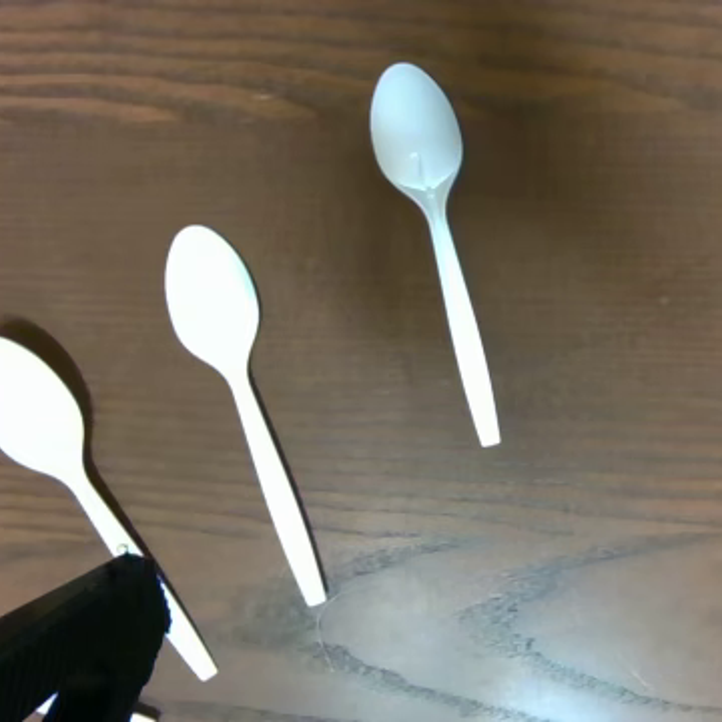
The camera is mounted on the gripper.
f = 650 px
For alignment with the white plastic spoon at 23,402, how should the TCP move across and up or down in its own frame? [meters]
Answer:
0.180 meters to the left, 0.061 meters down
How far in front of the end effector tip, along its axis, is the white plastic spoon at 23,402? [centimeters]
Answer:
16.3 centimeters
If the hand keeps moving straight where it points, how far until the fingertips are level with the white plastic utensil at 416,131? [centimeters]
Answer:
22.1 centimeters
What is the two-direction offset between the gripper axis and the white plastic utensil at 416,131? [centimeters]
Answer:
1.8 centimeters to the left, 3.9 centimeters up
